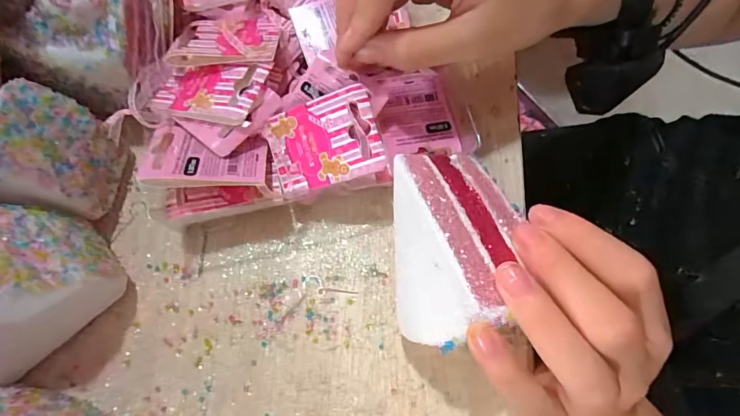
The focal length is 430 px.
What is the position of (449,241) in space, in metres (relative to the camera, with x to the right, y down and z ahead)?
(0.032, 0.013, 0.168)

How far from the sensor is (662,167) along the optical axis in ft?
1.14

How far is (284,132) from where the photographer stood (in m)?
0.23

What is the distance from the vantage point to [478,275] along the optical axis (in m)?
0.16

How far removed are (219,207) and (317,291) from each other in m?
0.07

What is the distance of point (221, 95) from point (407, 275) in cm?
13.3

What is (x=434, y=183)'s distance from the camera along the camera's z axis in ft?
0.62

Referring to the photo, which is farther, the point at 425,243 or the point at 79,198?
the point at 79,198

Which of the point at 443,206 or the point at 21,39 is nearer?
the point at 443,206

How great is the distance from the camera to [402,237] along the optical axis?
194 millimetres

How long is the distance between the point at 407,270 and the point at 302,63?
0.489 feet

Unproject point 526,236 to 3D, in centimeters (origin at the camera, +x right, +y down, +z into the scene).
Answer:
(6.3, 1.1, 17.2)

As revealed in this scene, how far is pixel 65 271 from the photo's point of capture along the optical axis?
190 mm

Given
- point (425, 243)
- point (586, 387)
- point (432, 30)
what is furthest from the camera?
point (432, 30)

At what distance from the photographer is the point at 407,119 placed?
0.24 m

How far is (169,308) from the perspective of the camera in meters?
0.23

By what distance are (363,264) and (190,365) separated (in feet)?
0.33

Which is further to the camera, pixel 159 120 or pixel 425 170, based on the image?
pixel 159 120

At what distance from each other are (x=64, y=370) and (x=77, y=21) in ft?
0.59

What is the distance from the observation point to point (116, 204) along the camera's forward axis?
9.66 inches

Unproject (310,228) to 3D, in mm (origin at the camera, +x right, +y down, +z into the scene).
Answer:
(-34, 11, 241)

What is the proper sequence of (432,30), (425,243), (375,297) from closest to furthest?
(425,243) → (432,30) → (375,297)

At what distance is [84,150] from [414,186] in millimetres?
174
